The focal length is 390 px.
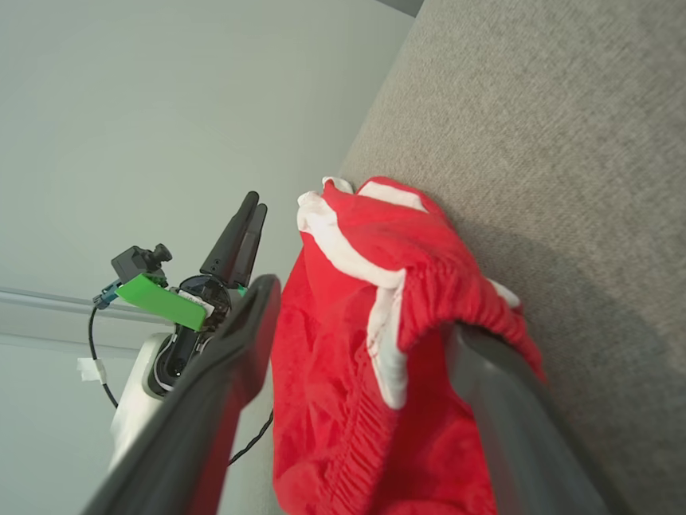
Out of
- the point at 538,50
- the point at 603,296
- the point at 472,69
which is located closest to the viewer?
the point at 603,296

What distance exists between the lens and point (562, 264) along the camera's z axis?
0.370ft

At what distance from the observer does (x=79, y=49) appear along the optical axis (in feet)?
1.772

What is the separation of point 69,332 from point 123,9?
857mm

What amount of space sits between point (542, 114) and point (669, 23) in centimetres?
4.0

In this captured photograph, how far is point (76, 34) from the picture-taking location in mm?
526

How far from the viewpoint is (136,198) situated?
2.456 feet

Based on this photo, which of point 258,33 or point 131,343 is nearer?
point 258,33

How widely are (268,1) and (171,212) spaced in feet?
1.457

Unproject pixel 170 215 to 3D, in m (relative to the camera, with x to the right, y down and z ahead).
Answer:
(-0.348, -0.085, 0.788)

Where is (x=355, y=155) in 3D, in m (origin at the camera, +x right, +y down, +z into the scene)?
(0.012, -0.090, 0.340)

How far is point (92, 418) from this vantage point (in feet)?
2.933

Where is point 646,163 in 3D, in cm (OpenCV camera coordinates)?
(7.5, -2.3, 9.4)

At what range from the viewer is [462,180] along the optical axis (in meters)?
0.165

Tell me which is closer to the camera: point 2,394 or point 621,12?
point 621,12

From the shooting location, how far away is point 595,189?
10.6cm

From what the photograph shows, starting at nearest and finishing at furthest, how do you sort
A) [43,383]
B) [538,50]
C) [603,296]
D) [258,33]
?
[603,296] < [538,50] < [258,33] < [43,383]

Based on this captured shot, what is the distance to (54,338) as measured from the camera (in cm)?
102.8

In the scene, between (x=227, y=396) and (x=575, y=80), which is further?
(x=575, y=80)

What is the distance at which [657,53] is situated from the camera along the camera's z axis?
95 millimetres

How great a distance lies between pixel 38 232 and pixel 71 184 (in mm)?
175

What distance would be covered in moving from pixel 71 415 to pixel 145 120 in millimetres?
715

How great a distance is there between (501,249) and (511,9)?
0.333ft
